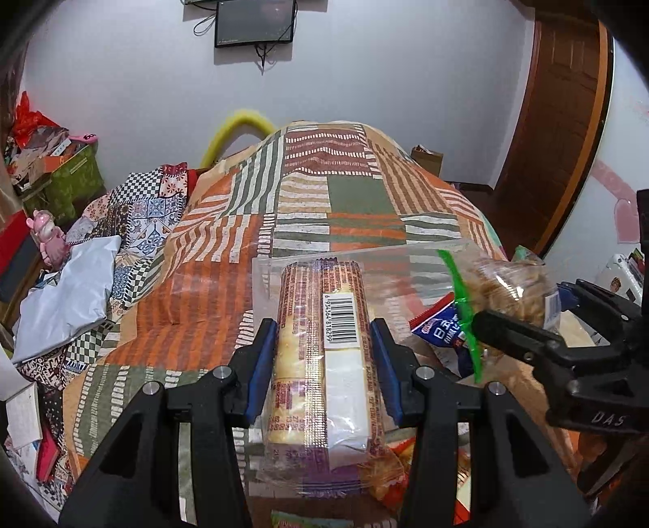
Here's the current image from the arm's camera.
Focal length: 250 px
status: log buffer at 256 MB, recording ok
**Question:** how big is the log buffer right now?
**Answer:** The log buffer is at 256 MB.

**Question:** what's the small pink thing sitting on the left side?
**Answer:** A pink toy figure

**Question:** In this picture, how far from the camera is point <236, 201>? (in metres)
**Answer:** 0.420

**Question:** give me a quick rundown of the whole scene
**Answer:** A black gripper with blue pads is around a long clear-wrapped food package in a bedroom. Behind it is a bed with a colorful patterned cover, with more snack packets on the right and assorted household items on the left. A pale wall and a brown door are in the background.

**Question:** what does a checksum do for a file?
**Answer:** It lets you check whether the file's data has changed or been corrupted.

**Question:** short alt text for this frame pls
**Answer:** Gripper holding a packaged snack over a bed

